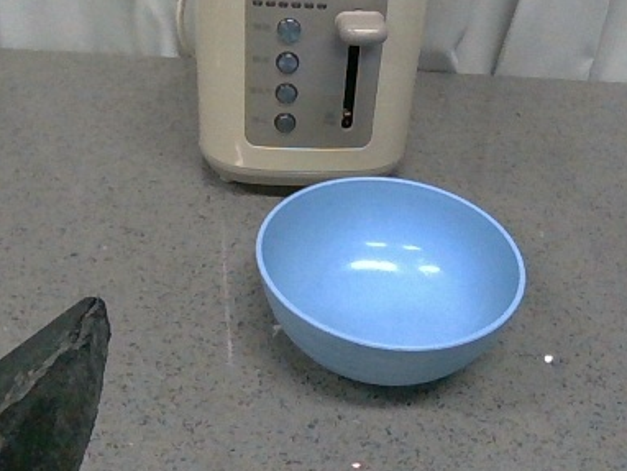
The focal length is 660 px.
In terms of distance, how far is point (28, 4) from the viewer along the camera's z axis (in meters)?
0.653

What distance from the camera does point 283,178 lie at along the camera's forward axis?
46.4 cm

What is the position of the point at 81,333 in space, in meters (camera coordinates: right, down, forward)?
(-0.031, 0.013, 0.089)

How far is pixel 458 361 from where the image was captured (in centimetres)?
30.3

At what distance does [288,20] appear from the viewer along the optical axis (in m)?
0.396

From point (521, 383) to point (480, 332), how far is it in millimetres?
77

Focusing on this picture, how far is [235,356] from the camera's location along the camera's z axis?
0.354 metres

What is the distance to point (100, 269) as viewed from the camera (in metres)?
0.403

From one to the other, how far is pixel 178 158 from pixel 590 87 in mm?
456

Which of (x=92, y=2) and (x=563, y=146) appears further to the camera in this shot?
(x=92, y=2)

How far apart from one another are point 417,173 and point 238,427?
0.281 metres

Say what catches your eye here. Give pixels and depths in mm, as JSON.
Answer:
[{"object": "cream toaster", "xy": [311, 27], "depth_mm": 399}, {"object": "blue bowl", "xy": [388, 279], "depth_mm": 397}]

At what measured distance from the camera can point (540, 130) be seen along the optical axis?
604mm

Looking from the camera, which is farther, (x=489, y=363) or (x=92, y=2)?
(x=92, y=2)

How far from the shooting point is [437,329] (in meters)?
0.367

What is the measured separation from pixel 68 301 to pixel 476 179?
1.047 ft

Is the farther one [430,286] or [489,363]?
[430,286]

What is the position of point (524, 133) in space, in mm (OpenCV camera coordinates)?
(193, -93, 596)
